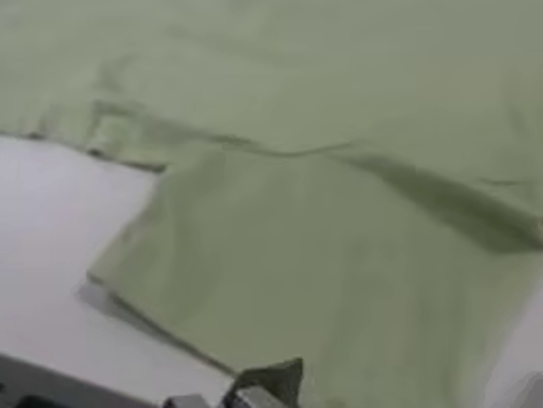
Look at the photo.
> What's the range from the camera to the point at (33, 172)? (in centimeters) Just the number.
41.3
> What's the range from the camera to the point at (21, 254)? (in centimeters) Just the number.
35.8
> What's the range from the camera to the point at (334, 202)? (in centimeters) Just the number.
34.0
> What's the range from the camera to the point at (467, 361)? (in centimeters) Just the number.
25.7
